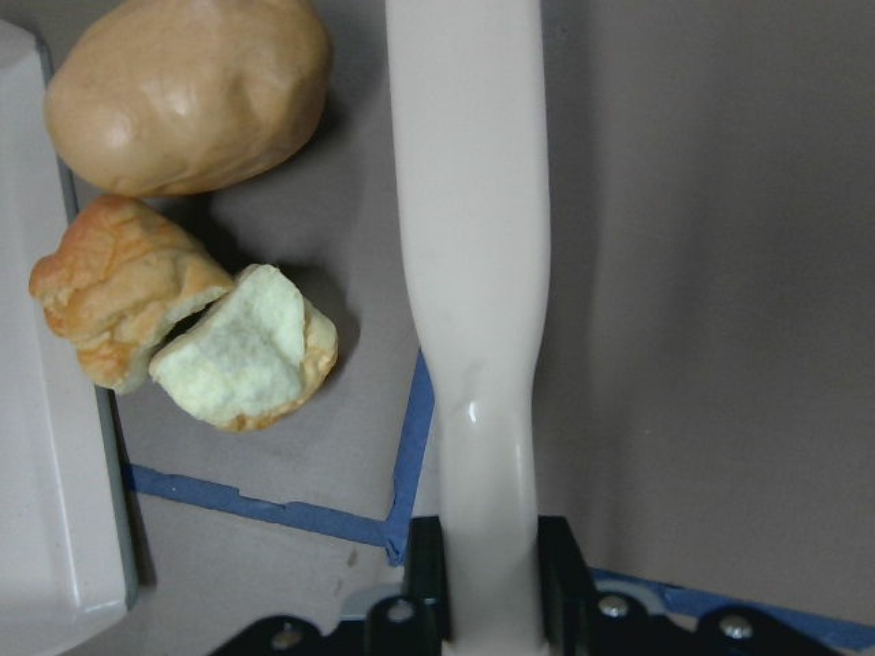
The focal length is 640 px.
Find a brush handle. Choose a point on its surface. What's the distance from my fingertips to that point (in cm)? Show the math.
Where the fingertips would meet: at (487, 556), depth ≈ 16.0 cm
Brush handle: at (466, 58), depth ≈ 16.2 cm
Ahead = object depth − fingertip depth = 16.2 − 16.0 = 0.2 cm
Right of the fingertips ≈ -0.5 cm
Down from the fingertips ≈ -12.6 cm
Total distance = √(ahead² + right² + down²) = √(0.2² + (-0.5)² + (-12.6)²) = 12.6 cm
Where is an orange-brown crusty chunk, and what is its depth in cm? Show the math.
Location: (126, 274)
Edges: (71, 340), (178, 226)
Size in the image = √((178 − 71)² + (340 − 226)²) = 156 px
Physical size ≈ 5.0 cm
Depth = focal length × physical size / size in the image = 640 × 5.0 / 156 = 20.5 cm
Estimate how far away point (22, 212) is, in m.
0.242
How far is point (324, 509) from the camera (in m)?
0.237
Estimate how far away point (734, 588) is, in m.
0.230
